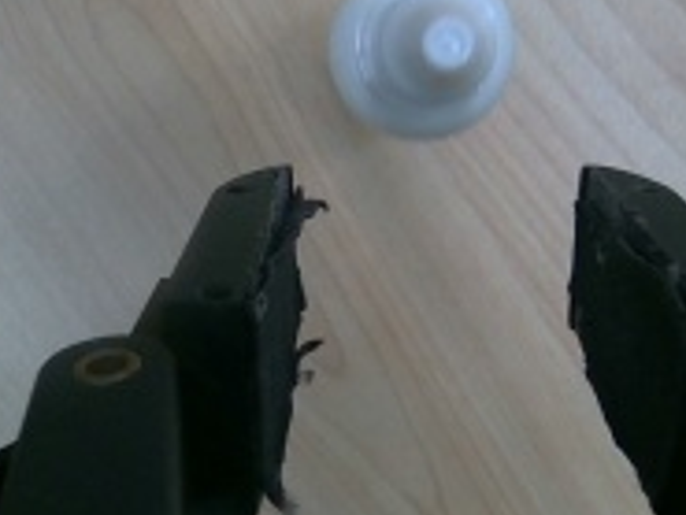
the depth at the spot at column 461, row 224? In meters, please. 0.187 meters.
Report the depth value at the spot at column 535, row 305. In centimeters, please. 19.2 centimeters.
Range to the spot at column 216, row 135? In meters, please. 0.183 meters.
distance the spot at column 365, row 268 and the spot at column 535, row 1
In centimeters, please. 7.2 centimeters.
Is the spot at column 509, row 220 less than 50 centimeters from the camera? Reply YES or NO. YES.
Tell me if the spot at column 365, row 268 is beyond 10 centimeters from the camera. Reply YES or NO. YES.
